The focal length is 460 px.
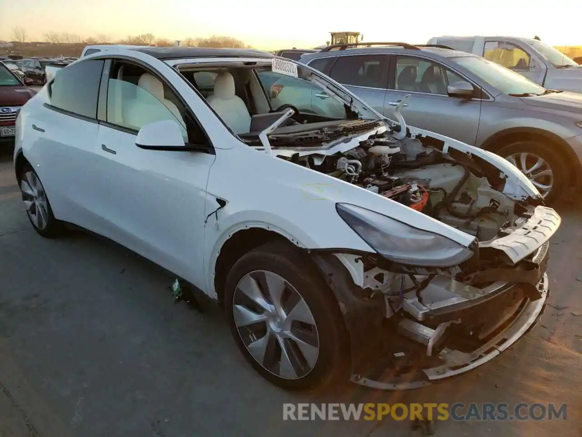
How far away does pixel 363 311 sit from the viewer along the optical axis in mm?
2010

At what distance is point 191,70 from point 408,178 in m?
1.66

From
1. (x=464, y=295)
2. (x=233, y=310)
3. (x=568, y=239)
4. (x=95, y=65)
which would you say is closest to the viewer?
(x=464, y=295)

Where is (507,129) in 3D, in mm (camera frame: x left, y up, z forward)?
(-2506, 1025, 5309)

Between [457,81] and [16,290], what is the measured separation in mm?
5133

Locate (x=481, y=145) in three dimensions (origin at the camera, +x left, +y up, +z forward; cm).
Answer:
(-231, 88, 554)

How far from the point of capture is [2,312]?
320 cm

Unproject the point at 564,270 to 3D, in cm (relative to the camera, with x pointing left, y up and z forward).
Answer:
(-228, -43, 382)

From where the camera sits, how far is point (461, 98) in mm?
5598

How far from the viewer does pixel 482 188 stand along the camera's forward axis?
3.11 meters

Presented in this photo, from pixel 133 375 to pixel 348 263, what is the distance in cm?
145

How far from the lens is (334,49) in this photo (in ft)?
23.3

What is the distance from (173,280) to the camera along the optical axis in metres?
3.11

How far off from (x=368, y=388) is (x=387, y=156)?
4.91 feet

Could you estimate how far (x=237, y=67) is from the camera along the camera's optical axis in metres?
3.45

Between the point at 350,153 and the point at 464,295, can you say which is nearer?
the point at 464,295

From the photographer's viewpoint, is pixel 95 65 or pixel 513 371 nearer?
pixel 513 371

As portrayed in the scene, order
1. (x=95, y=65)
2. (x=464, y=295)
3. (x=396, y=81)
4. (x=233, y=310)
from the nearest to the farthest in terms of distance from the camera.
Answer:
(x=464, y=295) < (x=233, y=310) < (x=95, y=65) < (x=396, y=81)

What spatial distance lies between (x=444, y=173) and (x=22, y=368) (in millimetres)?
2970

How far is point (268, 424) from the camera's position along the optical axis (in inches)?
89.4

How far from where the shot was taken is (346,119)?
12.0 feet

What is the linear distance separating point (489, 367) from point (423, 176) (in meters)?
1.30
